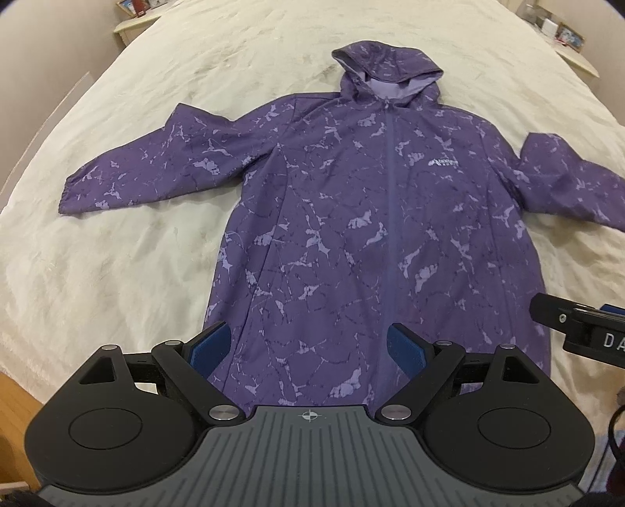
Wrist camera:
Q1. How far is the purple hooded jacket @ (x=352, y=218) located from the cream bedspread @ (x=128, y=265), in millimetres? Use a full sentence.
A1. A string stretched from the purple hooded jacket @ (x=352, y=218) to the cream bedspread @ (x=128, y=265) would measure 294 millimeters.

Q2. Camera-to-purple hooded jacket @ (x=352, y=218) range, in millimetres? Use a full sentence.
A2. The picture puts the purple hooded jacket @ (x=352, y=218) at a depth of 336 millimeters.

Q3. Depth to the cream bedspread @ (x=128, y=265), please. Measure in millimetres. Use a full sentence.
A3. The cream bedspread @ (x=128, y=265) has a depth from the camera of 329 millimeters.

